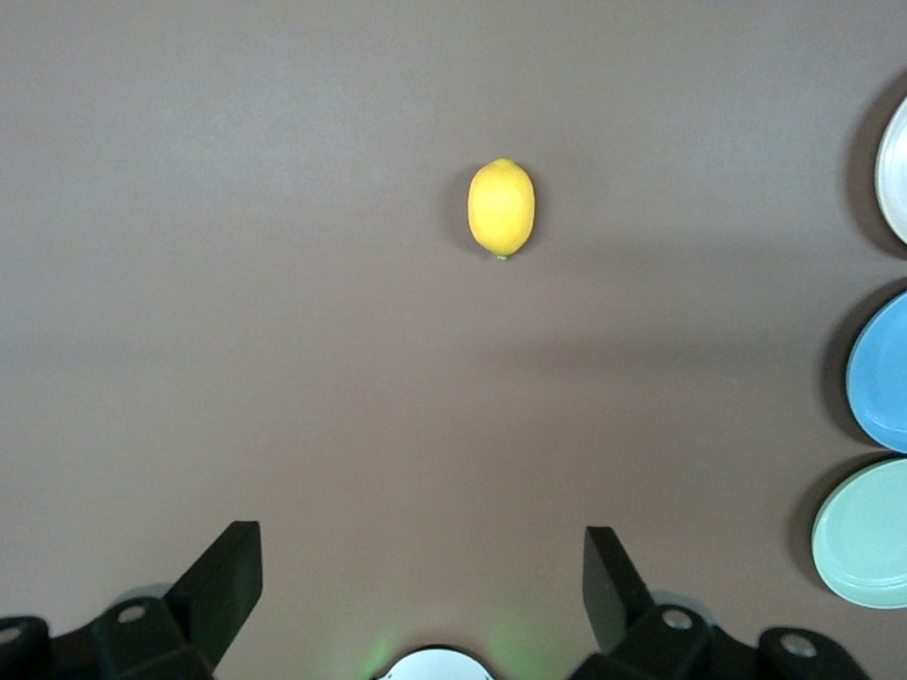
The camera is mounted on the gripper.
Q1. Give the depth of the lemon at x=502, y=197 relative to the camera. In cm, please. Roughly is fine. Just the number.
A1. 49

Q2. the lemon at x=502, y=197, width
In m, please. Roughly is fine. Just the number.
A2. 0.06

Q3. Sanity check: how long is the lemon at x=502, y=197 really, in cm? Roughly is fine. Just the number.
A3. 9

